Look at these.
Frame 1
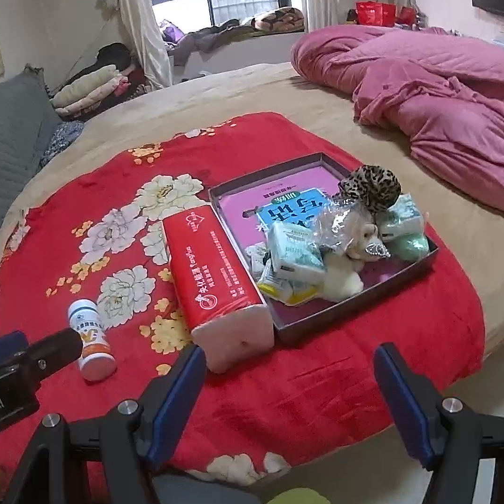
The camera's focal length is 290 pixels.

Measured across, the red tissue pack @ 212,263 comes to 0.070 metres.
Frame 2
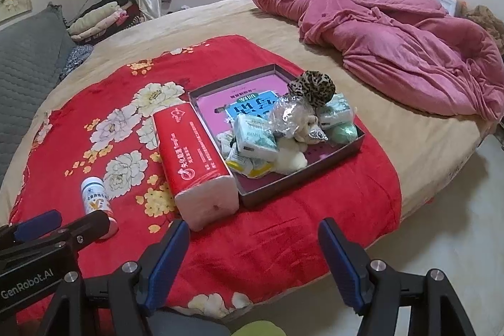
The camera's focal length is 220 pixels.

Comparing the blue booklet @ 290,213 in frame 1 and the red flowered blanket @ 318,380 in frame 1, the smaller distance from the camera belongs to the red flowered blanket.
